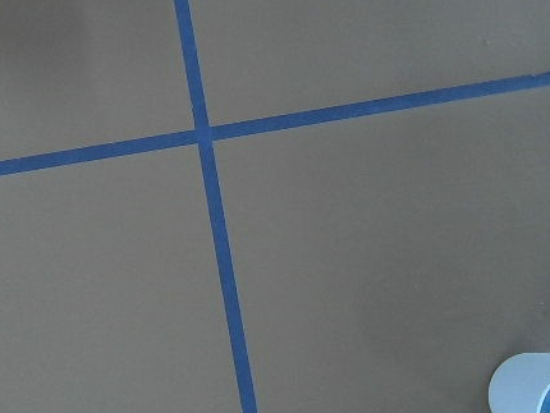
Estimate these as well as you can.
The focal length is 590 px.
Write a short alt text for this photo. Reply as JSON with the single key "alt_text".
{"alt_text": "A plain grey surface with two blue lines crossing, and part of a pale blue rounded object in the bottom right corner."}
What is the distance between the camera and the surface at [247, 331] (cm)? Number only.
39.9
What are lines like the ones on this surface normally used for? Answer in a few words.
Marking out areas
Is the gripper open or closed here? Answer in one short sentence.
It can't be told from this photo, as no pair of fingers or jaws is clearly in view.
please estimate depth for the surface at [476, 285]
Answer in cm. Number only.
41.5
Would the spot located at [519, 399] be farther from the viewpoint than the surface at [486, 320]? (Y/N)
N
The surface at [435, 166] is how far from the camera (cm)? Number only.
41.9
